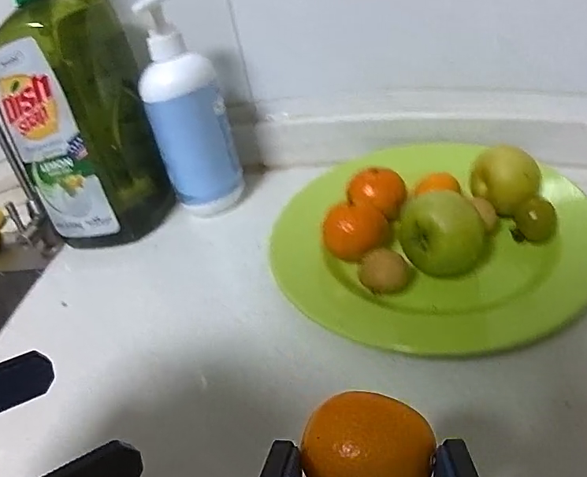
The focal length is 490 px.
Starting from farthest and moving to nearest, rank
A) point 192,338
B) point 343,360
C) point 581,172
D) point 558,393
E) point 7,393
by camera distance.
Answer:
point 581,172 → point 192,338 → point 343,360 → point 558,393 → point 7,393

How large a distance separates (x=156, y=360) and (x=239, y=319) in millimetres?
58

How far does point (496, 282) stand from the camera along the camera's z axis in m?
0.270

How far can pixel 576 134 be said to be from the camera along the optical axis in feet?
1.155

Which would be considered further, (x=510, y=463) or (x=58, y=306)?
(x=58, y=306)

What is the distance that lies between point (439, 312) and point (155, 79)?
0.260 meters

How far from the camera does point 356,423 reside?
0.112m

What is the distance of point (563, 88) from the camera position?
1.137 ft

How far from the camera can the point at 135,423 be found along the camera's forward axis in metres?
0.251

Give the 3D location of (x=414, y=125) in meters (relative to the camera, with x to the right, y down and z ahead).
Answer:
(0.099, -0.098, 0.395)

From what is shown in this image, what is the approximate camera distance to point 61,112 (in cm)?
33.1

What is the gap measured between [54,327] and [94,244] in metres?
0.096

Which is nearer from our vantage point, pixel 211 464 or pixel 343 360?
pixel 211 464

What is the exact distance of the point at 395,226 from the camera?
1.084 feet

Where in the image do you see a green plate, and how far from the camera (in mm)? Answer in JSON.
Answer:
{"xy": [581, 270], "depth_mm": 247}

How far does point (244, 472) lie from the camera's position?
21.2 centimetres

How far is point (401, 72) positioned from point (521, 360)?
25.9cm

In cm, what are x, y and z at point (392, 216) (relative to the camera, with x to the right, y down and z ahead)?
(6.7, -1.6, 32.9)
